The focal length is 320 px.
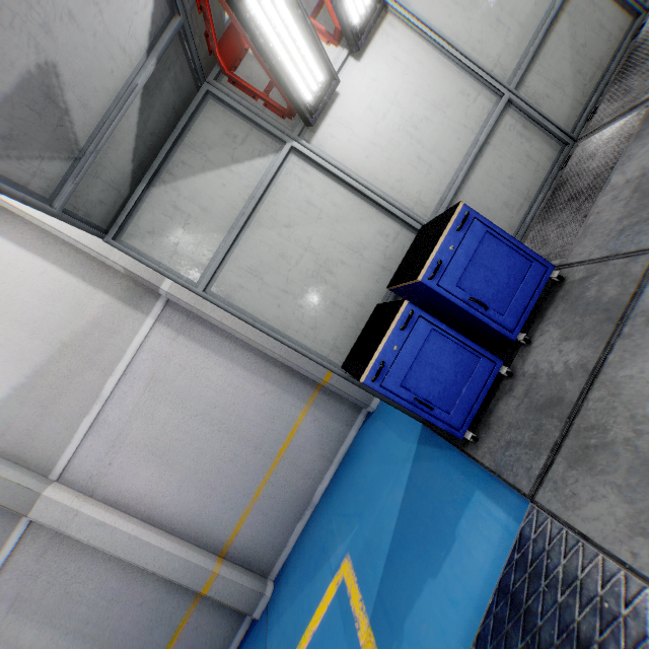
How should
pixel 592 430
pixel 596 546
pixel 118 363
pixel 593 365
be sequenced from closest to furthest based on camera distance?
1. pixel 596 546
2. pixel 592 430
3. pixel 593 365
4. pixel 118 363

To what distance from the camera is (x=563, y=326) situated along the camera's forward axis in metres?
2.71

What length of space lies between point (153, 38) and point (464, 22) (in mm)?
3576

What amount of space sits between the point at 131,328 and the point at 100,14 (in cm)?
421

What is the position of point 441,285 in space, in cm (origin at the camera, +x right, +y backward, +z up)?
(101, -281, 34)

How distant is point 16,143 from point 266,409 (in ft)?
15.0

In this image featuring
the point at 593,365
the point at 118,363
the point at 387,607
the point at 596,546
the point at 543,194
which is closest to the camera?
the point at 596,546

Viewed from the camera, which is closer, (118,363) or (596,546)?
(596,546)

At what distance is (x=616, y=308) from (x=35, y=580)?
27.7 ft

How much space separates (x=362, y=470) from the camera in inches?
196

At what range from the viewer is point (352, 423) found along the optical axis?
5898 mm

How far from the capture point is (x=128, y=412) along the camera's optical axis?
5355 mm

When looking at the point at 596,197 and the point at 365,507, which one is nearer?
the point at 596,197

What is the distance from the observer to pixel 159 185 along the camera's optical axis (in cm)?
343

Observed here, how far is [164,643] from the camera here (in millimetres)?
5484

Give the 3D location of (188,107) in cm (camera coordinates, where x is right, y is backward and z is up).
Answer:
(-143, -341, 228)

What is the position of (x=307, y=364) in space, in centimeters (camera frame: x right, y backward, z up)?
(-29, -553, -68)

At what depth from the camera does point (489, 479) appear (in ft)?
9.26

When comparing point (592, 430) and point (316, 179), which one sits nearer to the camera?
point (592, 430)

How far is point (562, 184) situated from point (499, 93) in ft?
4.41

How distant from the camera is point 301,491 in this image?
5781mm

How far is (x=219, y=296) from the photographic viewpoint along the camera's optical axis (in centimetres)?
354

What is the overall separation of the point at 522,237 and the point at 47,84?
4632 millimetres
